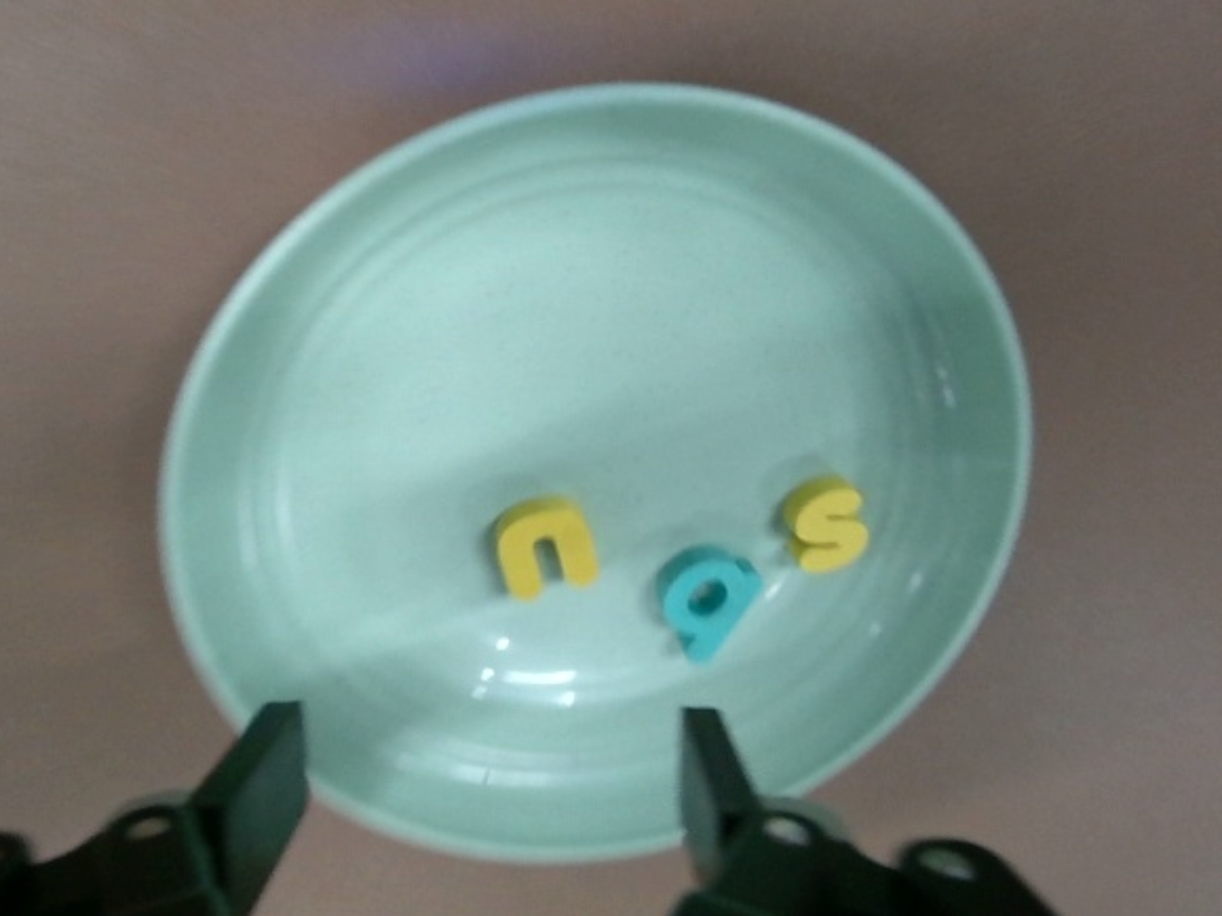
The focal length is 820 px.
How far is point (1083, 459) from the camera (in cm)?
22.4
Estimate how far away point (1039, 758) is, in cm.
27.1
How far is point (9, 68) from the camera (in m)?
0.156
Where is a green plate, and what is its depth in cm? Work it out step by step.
Pixel: (927, 313)
Edges: (181, 636), (1006, 306)
Size in pixels = sqrt((1006 - 181)^2 + (636 - 306)^2) = 889 px
Real size ≈ 19.3 cm
Depth = focal length * real size / size in pixels = 820 * 19.3 / 889 = 17.8 cm
